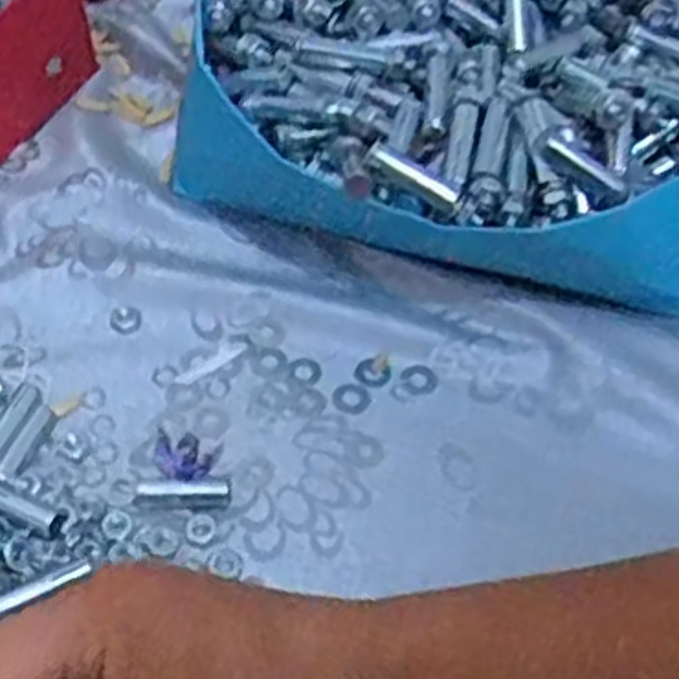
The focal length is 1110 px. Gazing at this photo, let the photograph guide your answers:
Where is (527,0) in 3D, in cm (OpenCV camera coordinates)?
(9.2, -16.5, 54.4)

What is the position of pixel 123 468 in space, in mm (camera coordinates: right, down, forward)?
(-92, 55, 469)

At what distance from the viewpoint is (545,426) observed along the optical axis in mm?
487

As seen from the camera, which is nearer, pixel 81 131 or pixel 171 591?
pixel 171 591

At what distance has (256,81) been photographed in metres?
0.510

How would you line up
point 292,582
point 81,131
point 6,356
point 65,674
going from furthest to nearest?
point 81,131, point 6,356, point 292,582, point 65,674

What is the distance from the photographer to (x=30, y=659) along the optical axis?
0.300 metres

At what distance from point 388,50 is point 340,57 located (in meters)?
0.025

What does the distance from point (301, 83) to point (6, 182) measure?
0.186m

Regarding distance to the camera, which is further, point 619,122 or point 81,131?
point 81,131

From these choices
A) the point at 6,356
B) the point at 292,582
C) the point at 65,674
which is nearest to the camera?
the point at 65,674

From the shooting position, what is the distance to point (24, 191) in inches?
22.87

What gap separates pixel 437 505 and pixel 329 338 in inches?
3.90

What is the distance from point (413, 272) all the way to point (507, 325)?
0.176 feet

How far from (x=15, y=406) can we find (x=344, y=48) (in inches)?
8.59

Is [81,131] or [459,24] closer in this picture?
[459,24]

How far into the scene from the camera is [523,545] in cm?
45.1

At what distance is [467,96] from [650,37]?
107 mm

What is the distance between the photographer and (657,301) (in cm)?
51.6

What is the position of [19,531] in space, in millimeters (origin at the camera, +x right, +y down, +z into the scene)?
(-127, 76, 431)

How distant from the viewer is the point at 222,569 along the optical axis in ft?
1.449

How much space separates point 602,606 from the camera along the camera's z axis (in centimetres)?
34.7

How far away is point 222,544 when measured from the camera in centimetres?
44.8
